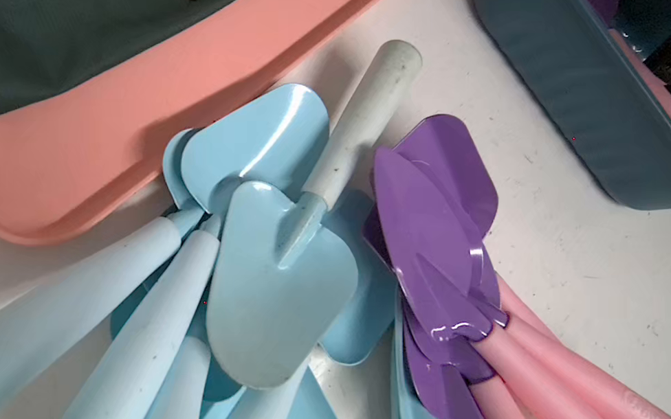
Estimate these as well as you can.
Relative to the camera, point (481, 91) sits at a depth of 37.2 centimetres.
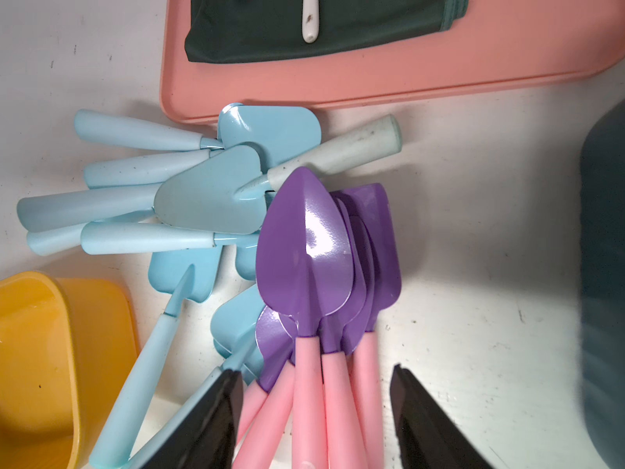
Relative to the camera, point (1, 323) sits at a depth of 30.1 centimetres.
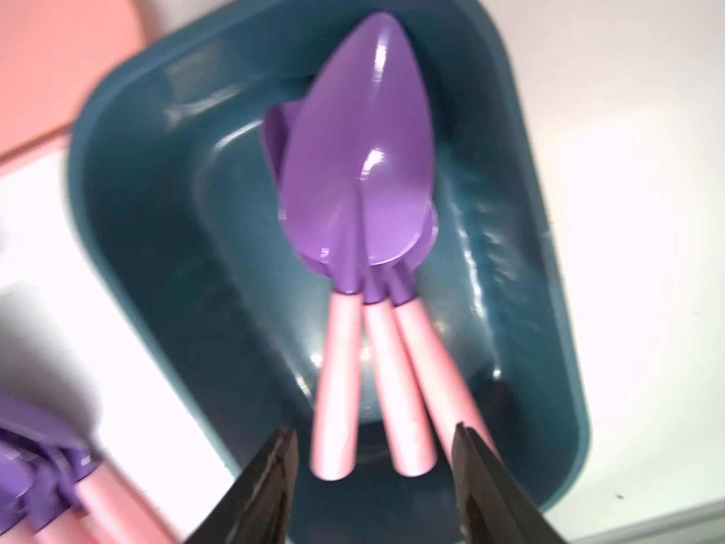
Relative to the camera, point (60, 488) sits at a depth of 20.8 centimetres.
